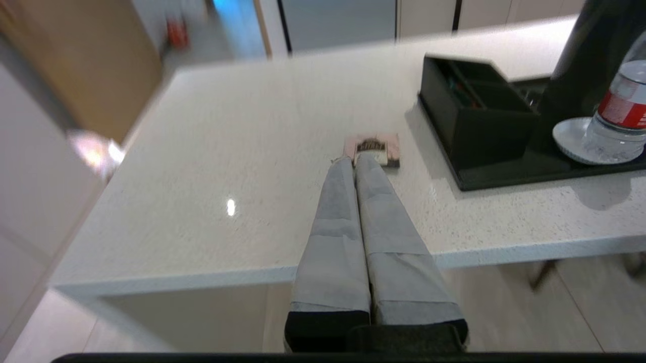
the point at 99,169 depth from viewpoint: 189 centimetres
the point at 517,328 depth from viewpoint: 113 centimetres
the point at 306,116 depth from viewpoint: 63 centimetres
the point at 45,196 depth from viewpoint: 152 centimetres
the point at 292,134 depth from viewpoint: 59 centimetres
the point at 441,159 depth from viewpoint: 50 centimetres
